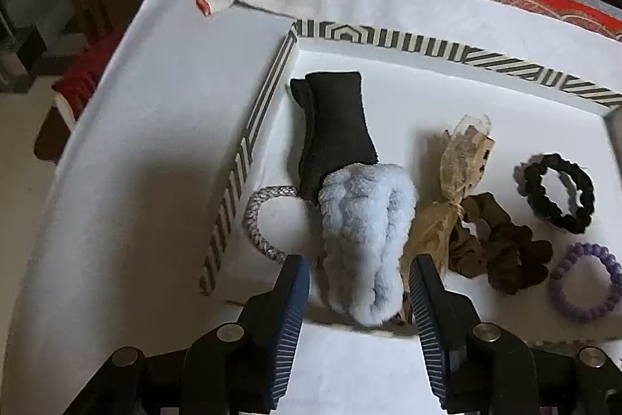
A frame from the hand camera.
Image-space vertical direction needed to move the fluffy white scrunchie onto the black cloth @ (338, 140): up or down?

Up.

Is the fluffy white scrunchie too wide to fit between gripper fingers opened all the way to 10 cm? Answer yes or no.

No.

